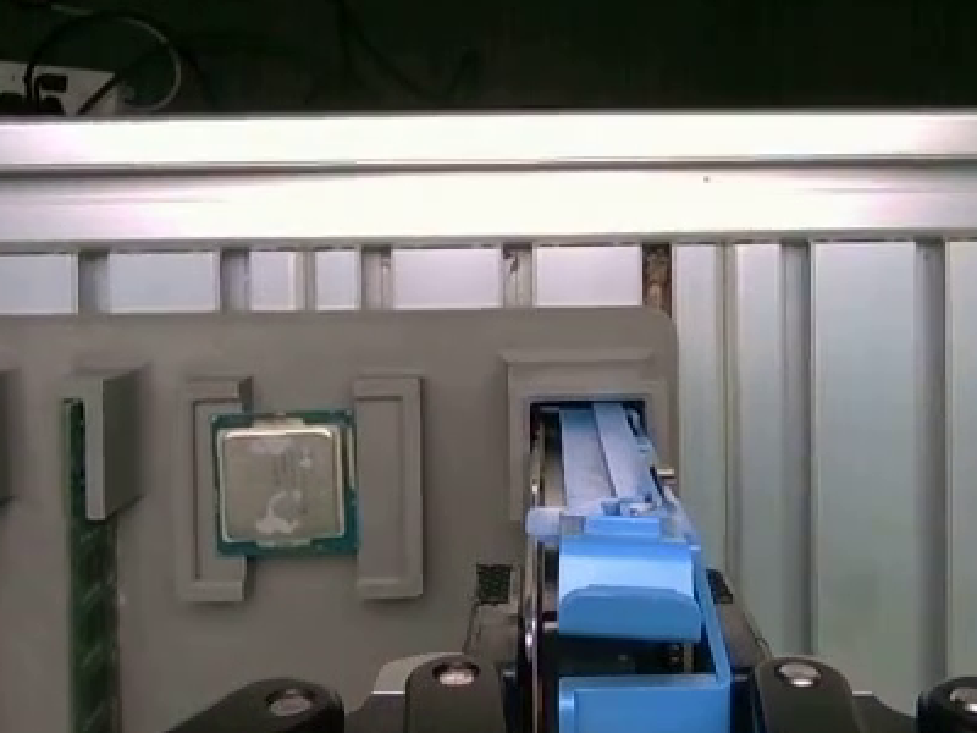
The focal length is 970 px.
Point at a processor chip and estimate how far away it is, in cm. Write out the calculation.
Position in the image: (284, 465)
Endpoints: (282, 416), (287, 553)
Apparent size = sqrt((287 - 282)^2 + (553 - 416)^2) = 137 px
Real size ≈ 3.7 cm
Depth = focal length * real size / apparent size = 970 * 3.7 / 137 = 26.2 cm
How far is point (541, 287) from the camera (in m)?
0.276
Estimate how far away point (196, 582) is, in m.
0.256
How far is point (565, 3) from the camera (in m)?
1.094
